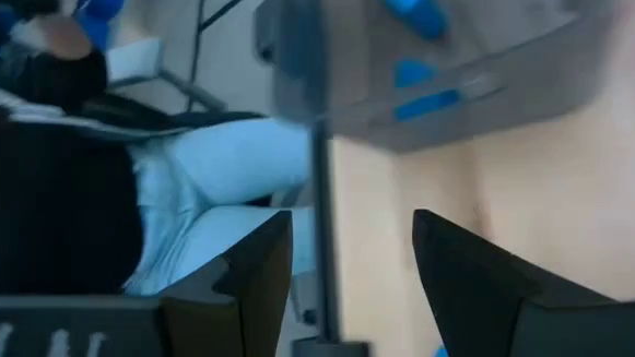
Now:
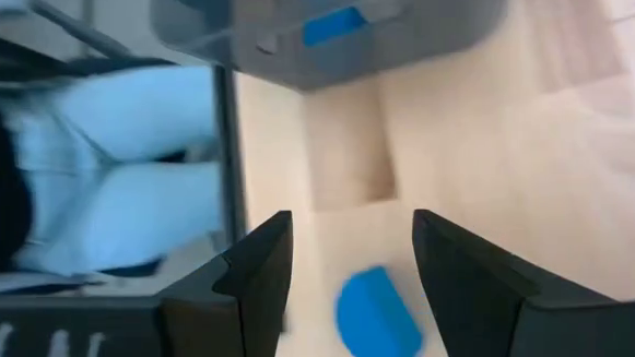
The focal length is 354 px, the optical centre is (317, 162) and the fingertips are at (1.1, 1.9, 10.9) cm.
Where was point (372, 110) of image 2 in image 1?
[464, 170]
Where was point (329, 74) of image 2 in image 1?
[423, 139]
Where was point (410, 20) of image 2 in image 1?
[504, 96]
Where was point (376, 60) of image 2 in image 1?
[469, 127]
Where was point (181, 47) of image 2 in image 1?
[297, 120]
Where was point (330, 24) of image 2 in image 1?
[424, 103]
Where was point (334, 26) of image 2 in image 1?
[429, 104]
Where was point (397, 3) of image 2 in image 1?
[490, 85]
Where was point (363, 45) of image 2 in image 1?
[458, 116]
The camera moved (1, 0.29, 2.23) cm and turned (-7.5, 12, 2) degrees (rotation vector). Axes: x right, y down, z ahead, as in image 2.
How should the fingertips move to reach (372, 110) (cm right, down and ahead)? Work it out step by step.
Same point in image 1: (464, 170)
Lens distortion: small, but the shift is too small to rely on once the turn is undone
Estimated depth: about 17.6 cm
Right of the camera = (x - centre x) * depth / focal length = (372 - 317) * 17.6 / 354 = 2.7 cm
Down from the camera = (y - centre y) * depth / focal length = (110 - 162) * 17.6 / 354 = -2.6 cm
Offset = (right, down, depth) - fingertips = (2.7, -2.6, 17.6) - (1.1, 1.9, 10.9) = (1.6, -4.5, 6.7) cm
Between the fingers? no
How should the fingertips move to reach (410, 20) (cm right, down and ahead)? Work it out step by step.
Same point in image 1: (504, 96)
Lens distortion: small
Without the rotation = (504, 96) rotated by (7.5, -12, -2) degrees = (419, 49)
Parallax in y = 49 - 20 = 29 px
Pixels from centre = 49 - 162 = -113 px
Depth = (focal length * move down - pixels from centre * move ahead) / parallax = (354 * 0.29 - (-113) * 2.23) / 29 = (102.66 - (-251.99)) / 29 = 354.65 / 29 = 12.2 cm
Right of the camera = (x - centre x) * depth / focal length = (410 - 317) * 12.2 / 354 = 3.2 cm
Down from the camera = (y - centre y) * depth / focal length = (20 - 162) * 12.2 / 354 = -4.9 cm
Offset = (right, down, depth) - fingertips = (3.2, -4.9, 12.2) - (1.1, 1.9, 10.9) = (2.1, -6.8, 1.3) cm
Between the fingers? no
